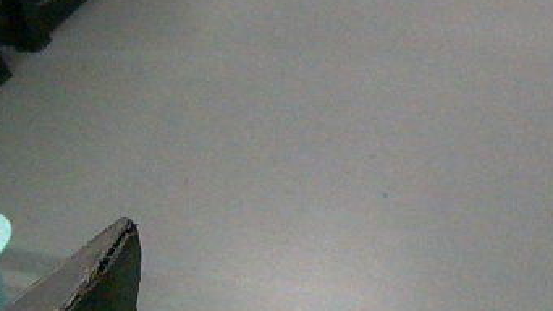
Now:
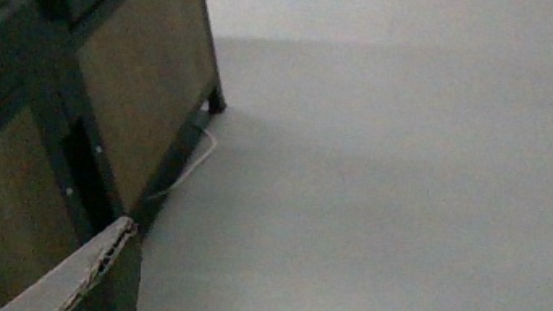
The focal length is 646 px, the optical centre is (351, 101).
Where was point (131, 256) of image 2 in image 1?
on the gripper
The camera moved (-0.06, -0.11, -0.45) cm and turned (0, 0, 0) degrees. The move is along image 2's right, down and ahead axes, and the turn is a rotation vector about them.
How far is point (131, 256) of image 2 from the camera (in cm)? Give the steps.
Match in image 1: it moves with the camera, so can't triangulate
Estimated depth ~ 9.5 cm
